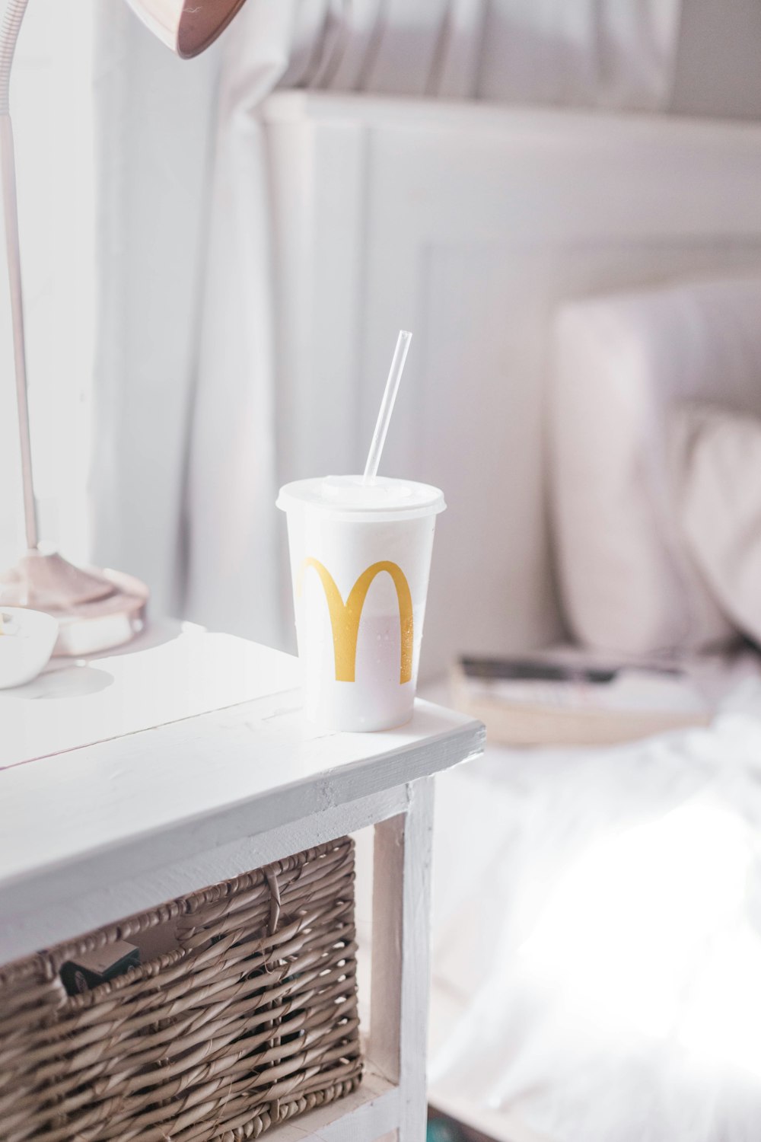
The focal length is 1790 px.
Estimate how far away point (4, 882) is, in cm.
85.0
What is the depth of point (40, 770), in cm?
96.3
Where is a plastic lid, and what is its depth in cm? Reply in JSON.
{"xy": [363, 497], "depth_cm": 99.7}
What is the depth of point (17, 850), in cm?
87.4
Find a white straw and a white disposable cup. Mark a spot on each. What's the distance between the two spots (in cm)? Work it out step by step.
White straw: pixel (386, 406), depth: about 102.7 cm
White disposable cup: pixel (360, 595), depth: about 98.1 cm
Gap in the image plane: about 10.8 cm
Depth gap = 102.7 - 98.1 = 4.6 cm
Total distance = sqrt(gap in the image plane^2 + depth gap^2) = sqrt(10.8^2 + 4.6^2) = 11.7 cm
